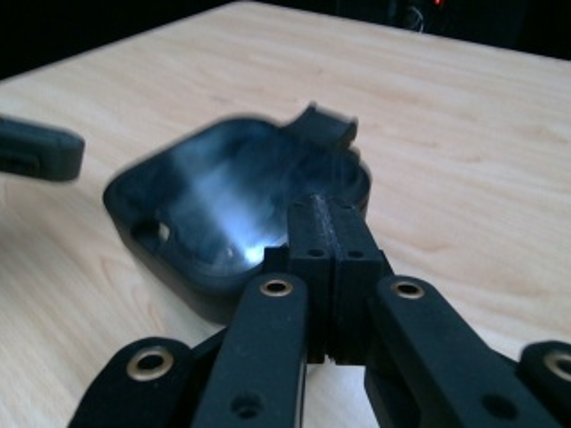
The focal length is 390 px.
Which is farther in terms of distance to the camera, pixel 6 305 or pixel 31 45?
pixel 31 45

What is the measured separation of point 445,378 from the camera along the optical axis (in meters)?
0.052

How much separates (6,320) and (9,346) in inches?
0.71

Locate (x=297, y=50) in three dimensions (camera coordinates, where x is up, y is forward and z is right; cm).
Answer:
(19.3, 45.6, 1.4)

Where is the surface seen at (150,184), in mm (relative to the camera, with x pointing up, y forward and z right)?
(11, 151, -52)

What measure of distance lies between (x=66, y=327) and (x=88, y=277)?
31 millimetres

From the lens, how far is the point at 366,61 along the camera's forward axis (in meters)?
0.427

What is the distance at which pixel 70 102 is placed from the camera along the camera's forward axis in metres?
0.378

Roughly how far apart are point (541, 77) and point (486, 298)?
30.5cm

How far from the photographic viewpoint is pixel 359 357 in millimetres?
81

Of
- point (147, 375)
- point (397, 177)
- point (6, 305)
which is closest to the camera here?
point (147, 375)

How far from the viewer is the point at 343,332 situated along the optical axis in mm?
80

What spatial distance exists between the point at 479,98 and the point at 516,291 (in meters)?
0.220

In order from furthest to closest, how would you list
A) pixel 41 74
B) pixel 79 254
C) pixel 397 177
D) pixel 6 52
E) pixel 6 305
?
pixel 6 52 → pixel 41 74 → pixel 397 177 → pixel 79 254 → pixel 6 305

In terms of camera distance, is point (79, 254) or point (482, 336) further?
point (79, 254)

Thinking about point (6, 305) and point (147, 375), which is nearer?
point (147, 375)

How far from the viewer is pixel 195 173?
0.155 meters

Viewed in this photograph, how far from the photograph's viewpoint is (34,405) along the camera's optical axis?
16.6cm

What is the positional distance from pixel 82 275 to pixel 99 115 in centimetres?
19.6

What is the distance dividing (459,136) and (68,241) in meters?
0.293

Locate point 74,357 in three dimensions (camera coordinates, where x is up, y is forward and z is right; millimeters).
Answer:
(-68, 182, -99)

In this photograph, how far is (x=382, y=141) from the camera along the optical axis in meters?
0.305

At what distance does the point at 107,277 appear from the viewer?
0.709 ft
